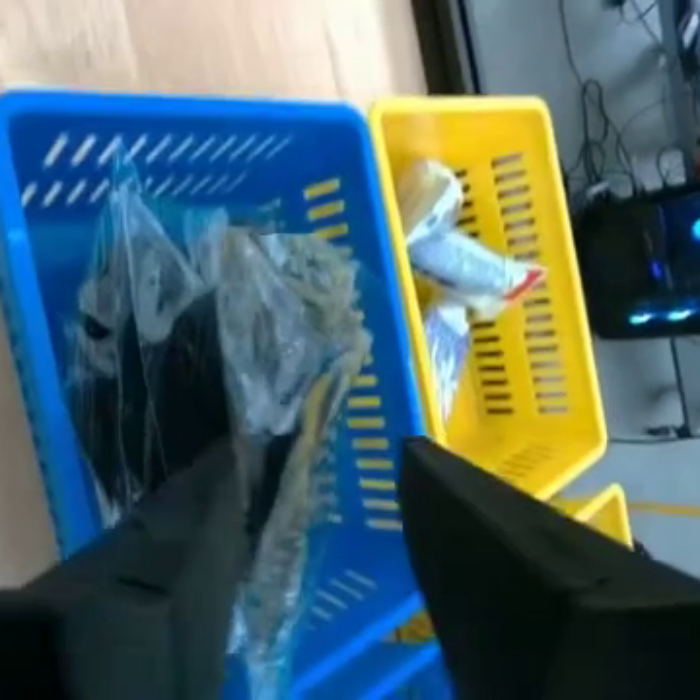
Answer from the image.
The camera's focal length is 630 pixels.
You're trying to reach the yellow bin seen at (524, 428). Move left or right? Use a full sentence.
In the photo, the yellow bin seen at (524, 428) is found to the right of the gripper.
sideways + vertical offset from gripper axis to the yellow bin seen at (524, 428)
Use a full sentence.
Move the gripper 110 mm to the right and 77 mm down.
